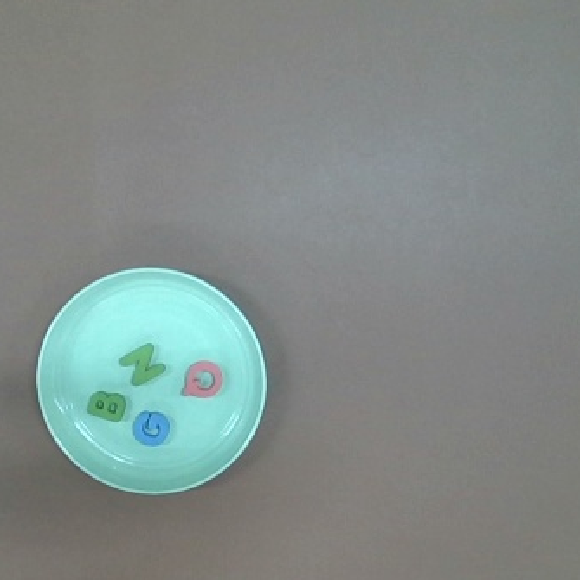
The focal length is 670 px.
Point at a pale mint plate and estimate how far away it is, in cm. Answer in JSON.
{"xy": [151, 364], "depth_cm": 59.9}
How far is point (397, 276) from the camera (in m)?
0.582
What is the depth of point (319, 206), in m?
0.575
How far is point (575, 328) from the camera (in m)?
0.583
